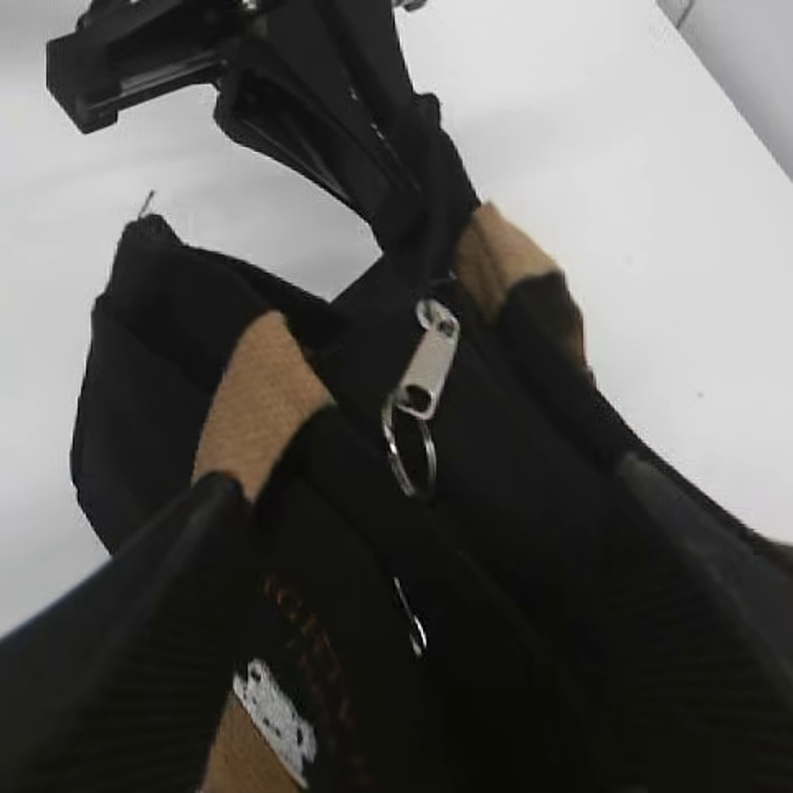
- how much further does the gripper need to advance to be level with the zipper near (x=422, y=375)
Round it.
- 7 centimetres ahead.
